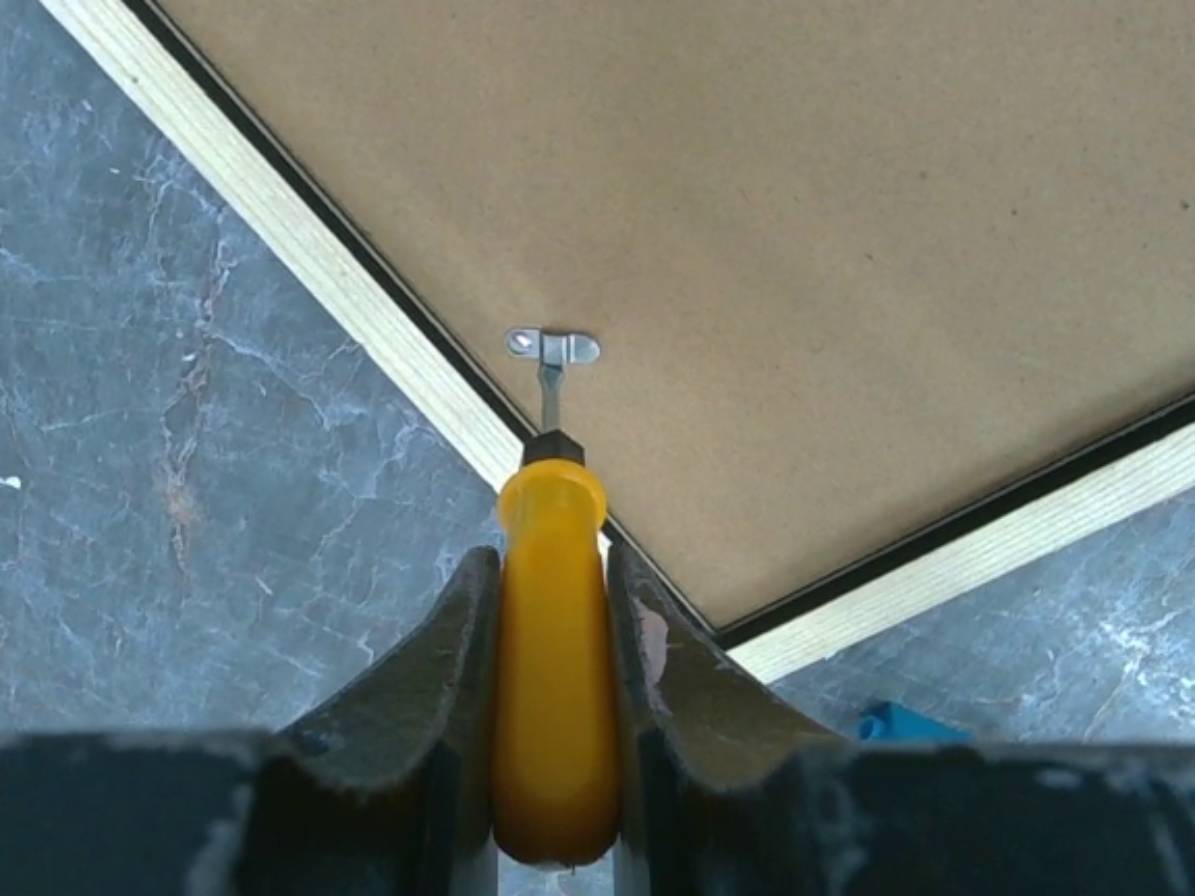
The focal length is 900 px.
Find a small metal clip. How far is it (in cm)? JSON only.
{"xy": [552, 345], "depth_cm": 21.0}
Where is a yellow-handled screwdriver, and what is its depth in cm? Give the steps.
Location: (557, 658)
Opposite edges: (503, 598), (606, 598)
Size in pixels = 606 − 503 = 103 px
Physical size ≈ 1.4 cm
Depth = focal length × physical size ÷ size in pixels = 900 × 1.4 ÷ 103 = 12.2 cm
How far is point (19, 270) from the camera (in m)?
0.242
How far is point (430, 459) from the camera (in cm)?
25.1
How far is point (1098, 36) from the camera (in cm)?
16.8
